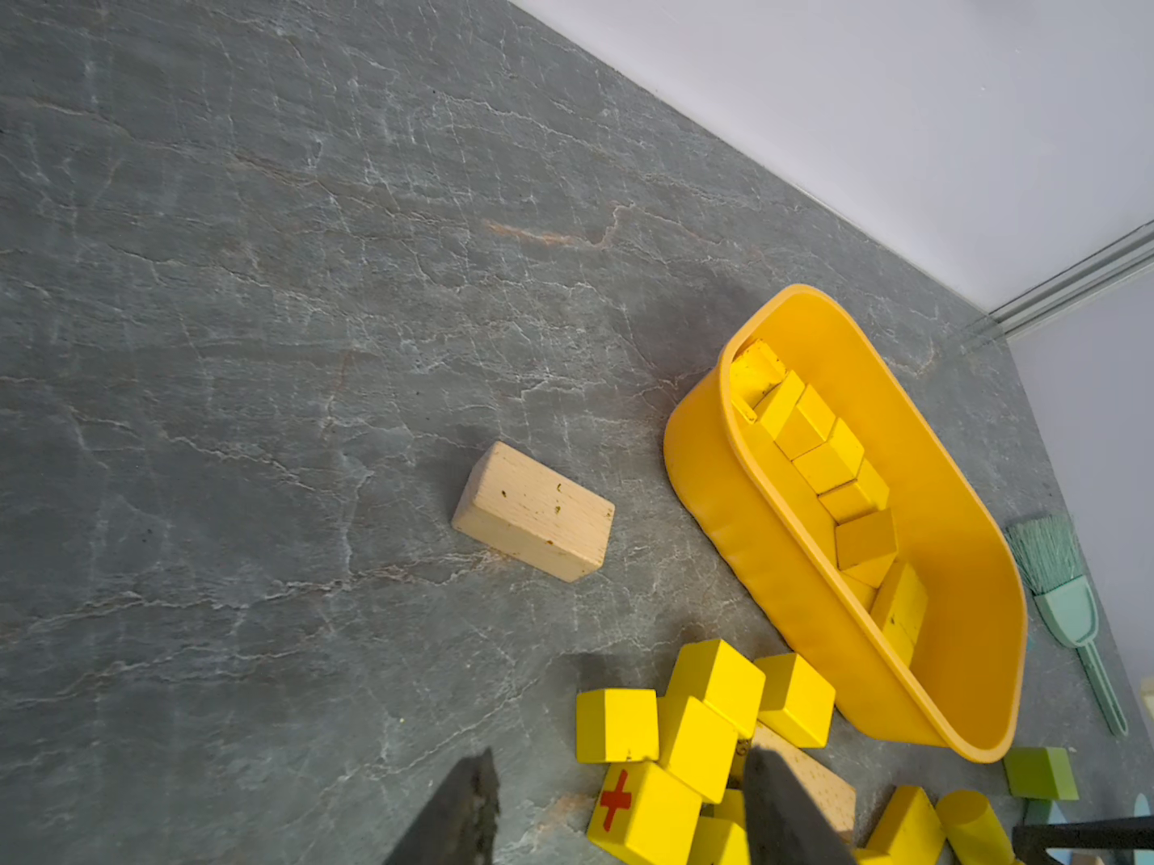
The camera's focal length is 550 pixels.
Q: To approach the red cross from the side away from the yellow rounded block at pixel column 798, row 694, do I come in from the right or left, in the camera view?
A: left
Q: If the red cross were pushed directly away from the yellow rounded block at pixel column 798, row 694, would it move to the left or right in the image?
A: left
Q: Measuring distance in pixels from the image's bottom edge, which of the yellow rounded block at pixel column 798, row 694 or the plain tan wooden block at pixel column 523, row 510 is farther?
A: the plain tan wooden block
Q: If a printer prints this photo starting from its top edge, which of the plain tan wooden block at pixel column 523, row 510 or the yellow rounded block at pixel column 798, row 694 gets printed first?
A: the plain tan wooden block
